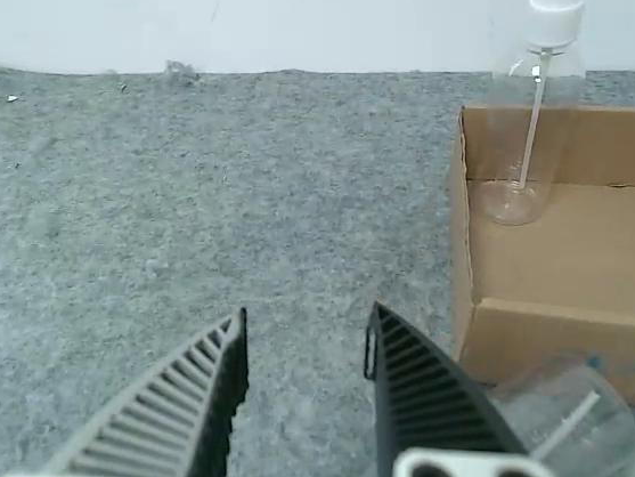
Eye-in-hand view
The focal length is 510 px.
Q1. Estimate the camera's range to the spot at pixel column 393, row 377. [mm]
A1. 101 millimeters

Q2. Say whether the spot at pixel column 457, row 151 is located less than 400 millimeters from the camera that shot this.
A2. yes

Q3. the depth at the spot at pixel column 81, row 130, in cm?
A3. 33.2 centimeters

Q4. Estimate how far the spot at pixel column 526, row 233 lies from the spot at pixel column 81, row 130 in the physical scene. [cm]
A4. 27.6 centimeters

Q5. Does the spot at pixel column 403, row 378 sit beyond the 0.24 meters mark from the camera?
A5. no

